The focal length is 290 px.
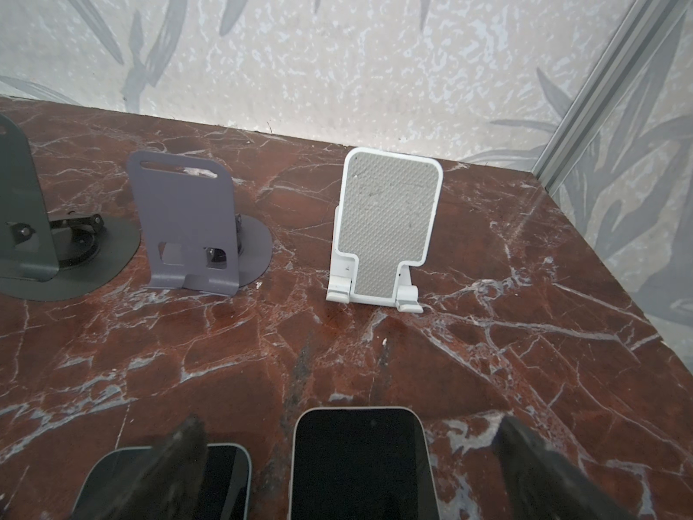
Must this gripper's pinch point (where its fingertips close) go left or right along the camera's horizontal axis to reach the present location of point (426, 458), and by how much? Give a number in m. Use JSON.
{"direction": "right", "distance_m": 0.043}

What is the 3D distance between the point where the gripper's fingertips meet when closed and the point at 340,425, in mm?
73

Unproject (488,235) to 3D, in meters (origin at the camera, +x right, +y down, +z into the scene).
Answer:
(0.150, -0.024, 0.310)

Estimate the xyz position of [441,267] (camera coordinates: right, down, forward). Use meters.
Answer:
(0.086, 0.006, 0.267)

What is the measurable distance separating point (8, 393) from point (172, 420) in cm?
8.7

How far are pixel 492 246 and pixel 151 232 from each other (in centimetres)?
29.3

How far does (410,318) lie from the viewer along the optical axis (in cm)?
22.4

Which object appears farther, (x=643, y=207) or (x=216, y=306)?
(x=643, y=207)

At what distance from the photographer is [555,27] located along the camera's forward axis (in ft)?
1.15

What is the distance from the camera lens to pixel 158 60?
36.9 centimetres

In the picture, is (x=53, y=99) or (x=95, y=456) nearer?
(x=95, y=456)

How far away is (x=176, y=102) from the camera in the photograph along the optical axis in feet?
1.31

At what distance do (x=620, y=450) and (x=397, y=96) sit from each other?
398mm

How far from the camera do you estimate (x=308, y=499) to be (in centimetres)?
13.6

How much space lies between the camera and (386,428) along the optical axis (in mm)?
160

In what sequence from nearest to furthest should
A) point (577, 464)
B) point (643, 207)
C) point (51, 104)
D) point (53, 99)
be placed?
point (577, 464)
point (643, 207)
point (51, 104)
point (53, 99)

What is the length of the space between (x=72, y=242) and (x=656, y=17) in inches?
23.41

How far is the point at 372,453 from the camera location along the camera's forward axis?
0.15 m

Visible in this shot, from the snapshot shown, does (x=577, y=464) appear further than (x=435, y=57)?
No

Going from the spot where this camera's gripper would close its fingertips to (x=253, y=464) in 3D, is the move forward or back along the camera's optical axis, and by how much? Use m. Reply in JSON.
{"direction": "forward", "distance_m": 0.056}

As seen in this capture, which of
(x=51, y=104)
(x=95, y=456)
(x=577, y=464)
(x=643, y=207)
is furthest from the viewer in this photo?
(x=51, y=104)

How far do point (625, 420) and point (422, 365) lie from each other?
13.9cm

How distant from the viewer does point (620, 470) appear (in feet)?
0.57

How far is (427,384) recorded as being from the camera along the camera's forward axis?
0.627 ft

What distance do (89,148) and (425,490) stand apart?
1.348ft

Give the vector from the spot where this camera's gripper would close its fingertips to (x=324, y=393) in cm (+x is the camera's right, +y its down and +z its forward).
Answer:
(-1.3, 2.5, 8.4)

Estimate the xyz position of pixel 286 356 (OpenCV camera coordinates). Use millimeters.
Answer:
(-39, 59, 190)
